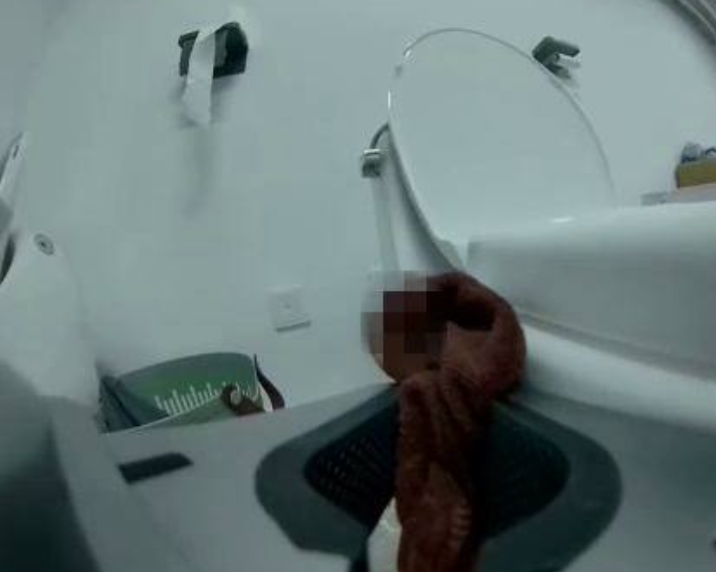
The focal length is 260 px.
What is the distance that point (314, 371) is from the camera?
683 mm

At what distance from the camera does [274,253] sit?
2.153 feet

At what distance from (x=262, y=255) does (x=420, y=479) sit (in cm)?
64.0

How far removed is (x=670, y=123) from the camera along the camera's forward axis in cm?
57.3

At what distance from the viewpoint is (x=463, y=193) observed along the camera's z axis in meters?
0.27

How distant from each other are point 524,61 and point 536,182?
275 millimetres

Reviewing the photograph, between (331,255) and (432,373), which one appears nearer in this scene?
(432,373)

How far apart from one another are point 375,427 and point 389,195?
0.901 ft

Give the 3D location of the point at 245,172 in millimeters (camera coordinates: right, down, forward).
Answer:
(-296, -275, 638)

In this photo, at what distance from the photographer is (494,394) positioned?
8.2 centimetres

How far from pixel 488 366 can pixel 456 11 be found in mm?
1110

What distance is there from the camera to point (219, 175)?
0.64 metres

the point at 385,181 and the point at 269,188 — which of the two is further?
the point at 269,188

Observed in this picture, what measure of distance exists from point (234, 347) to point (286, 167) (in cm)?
46.6

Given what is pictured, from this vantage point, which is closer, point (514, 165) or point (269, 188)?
point (514, 165)

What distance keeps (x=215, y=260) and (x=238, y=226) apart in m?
0.10

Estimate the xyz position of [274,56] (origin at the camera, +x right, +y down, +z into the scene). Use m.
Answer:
(-0.282, -0.627, 0.604)

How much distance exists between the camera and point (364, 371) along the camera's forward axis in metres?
0.68

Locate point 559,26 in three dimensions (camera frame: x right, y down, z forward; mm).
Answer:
(748, -1091, 556)

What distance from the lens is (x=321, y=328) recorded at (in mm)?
671

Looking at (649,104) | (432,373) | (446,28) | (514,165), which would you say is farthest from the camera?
(649,104)

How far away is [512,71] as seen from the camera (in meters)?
0.30

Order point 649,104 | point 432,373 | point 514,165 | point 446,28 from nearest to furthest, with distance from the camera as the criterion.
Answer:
point 432,373
point 514,165
point 446,28
point 649,104
